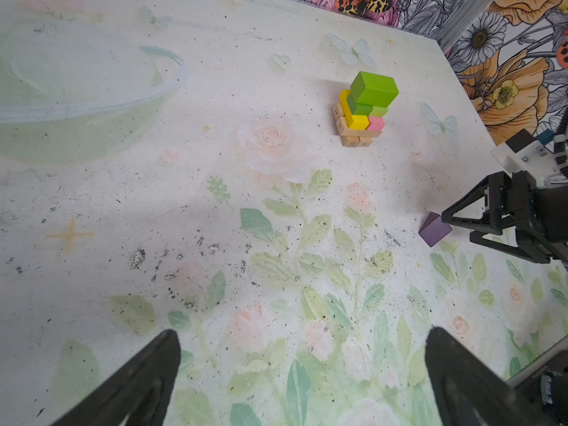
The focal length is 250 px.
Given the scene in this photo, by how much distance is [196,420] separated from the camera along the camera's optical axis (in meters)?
0.23

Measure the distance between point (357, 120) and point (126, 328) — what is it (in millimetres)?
360

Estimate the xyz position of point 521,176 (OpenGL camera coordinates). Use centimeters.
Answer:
(26.6, 3.8, -26.1)

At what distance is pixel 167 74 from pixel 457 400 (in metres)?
0.41

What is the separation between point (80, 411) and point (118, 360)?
0.660ft

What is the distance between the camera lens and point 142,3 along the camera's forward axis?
380 mm

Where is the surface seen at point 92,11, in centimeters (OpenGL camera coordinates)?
(-25.2, 25.2, -34.8)

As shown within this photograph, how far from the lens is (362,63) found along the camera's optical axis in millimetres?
505

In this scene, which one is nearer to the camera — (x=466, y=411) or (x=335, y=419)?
(x=466, y=411)

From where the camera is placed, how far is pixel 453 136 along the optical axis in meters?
0.52

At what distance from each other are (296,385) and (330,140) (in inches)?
12.12

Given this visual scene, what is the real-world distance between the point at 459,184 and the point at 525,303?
0.708ft

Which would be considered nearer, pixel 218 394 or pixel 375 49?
pixel 218 394

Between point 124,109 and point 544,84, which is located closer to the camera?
point 124,109

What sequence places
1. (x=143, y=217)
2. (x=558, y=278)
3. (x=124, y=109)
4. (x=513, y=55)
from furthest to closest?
(x=513, y=55)
(x=558, y=278)
(x=124, y=109)
(x=143, y=217)

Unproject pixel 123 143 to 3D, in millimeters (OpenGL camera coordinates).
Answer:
(-178, 74, -298)

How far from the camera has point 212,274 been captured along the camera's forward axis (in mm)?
277

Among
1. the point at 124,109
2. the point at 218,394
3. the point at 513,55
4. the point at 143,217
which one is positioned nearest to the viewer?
the point at 218,394

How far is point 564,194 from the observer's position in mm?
239

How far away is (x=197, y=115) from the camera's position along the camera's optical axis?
1.116 feet

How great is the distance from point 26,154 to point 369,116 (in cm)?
40.9

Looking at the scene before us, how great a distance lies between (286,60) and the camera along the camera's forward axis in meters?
0.43

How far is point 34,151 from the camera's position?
0.881 ft
